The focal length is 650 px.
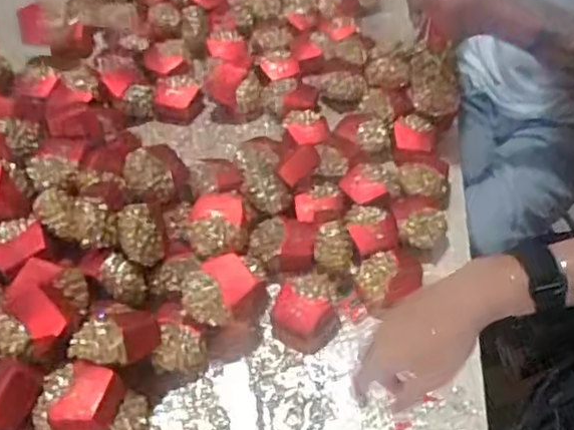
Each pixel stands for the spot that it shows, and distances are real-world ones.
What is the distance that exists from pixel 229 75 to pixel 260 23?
0.520 feet

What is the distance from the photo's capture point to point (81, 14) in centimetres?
116.5

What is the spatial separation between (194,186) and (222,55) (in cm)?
30.0

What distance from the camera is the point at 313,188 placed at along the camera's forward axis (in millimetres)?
900

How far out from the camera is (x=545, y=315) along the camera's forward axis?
45.9cm

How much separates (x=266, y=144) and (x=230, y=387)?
353mm

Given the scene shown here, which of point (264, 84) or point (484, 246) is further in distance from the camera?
point (264, 84)

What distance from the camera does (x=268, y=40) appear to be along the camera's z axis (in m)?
1.17

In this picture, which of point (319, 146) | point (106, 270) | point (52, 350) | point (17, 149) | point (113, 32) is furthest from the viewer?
point (113, 32)

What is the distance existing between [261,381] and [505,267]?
1.228ft

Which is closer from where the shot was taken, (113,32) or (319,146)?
(319,146)

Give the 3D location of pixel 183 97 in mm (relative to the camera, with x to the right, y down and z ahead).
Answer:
(-162, -186, 1065)

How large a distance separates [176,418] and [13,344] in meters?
0.18

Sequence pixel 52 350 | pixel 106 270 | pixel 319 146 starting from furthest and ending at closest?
pixel 319 146 > pixel 106 270 > pixel 52 350

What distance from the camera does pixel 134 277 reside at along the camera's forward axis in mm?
785

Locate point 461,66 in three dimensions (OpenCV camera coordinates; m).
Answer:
(0.310, -0.266, 1.145)

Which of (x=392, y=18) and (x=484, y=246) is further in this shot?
(x=392, y=18)

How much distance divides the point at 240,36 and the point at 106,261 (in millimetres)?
517

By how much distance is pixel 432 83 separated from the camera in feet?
3.30

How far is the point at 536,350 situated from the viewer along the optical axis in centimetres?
45.7

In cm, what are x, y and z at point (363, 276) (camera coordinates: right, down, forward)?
(9.7, 7.7, 81.9)

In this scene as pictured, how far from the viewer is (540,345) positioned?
457 millimetres

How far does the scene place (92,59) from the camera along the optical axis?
1047mm
